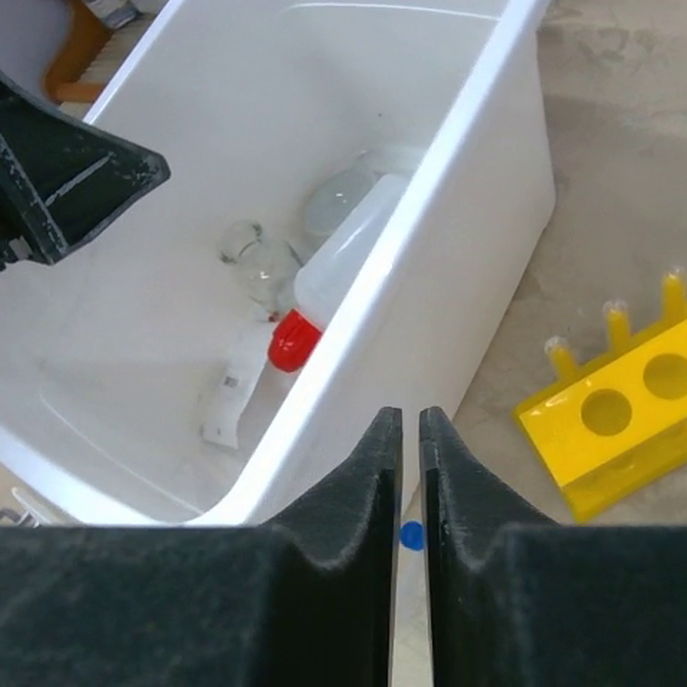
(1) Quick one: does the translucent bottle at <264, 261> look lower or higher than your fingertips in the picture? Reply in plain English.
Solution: The translucent bottle at <264, 261> is higher in the picture.
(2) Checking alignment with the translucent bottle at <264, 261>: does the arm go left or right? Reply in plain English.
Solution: To reach the translucent bottle at <264, 261>, the hand has to go left.
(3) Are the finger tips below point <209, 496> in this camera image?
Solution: No.
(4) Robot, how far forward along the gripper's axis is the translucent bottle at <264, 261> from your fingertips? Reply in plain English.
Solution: Counting only the direction the gripper points, the translucent bottle at <264, 261> is ahead of the jaw tips by 241 millimetres.
